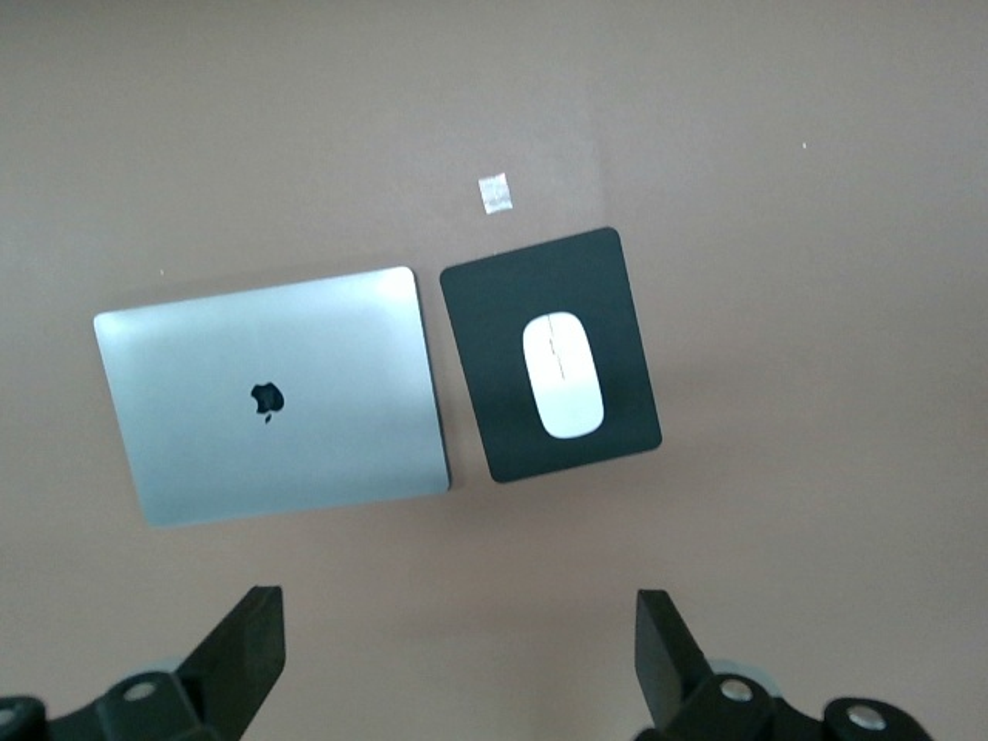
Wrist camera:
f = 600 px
Input: What two moves in the plane at right angles to the fingers would put the TCP in line with the white mouse seen at (564, 382)?
A. 7 cm left, 2 cm up
B. 7 cm right, 2 cm up
C. 7 cm left, 2 cm down
D. 7 cm right, 2 cm down
Output: B. 7 cm right, 2 cm up
Input: In the wrist-mounted camera's picture, how far above or below the tool's aim does the silver laptop seen at (283, 397) appear? In centimetres, please.
Output: 1 cm up.
Input: what's the forward distance to the silver laptop seen at (283, 397) from the fingertips along the tool axis
A. 39 cm
B. 70 cm
Output: A. 39 cm
Input: After a 20 cm push forward along its pointing axis, is the end effector still shy of the white mouse seen at (564, 382)?
A. Yes
B. No
Output: A. Yes
Input: Relative to my gripper, is the silver laptop seen at (283, 397) on the left or the right?
A. left
B. right
Output: A. left
